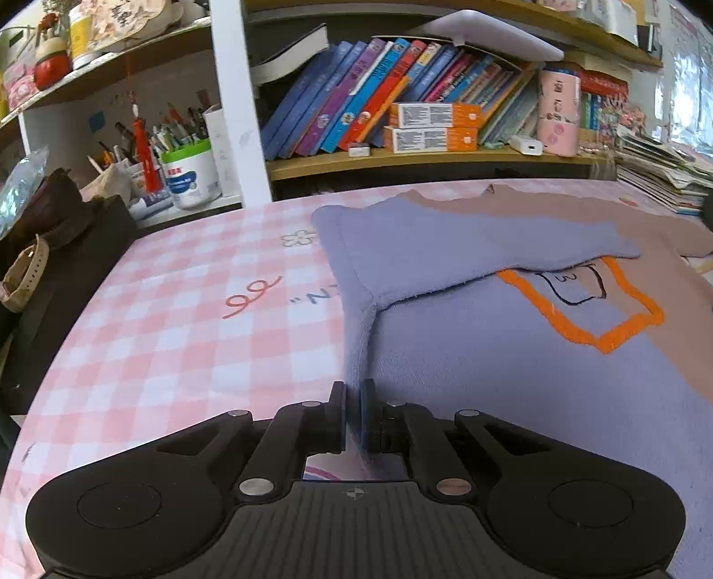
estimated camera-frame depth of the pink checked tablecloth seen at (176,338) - 0.225 m
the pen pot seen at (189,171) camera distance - 0.453 m
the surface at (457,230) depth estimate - 0.299 m
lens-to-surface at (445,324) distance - 0.198 m
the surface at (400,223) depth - 0.318 m
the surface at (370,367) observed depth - 0.177 m
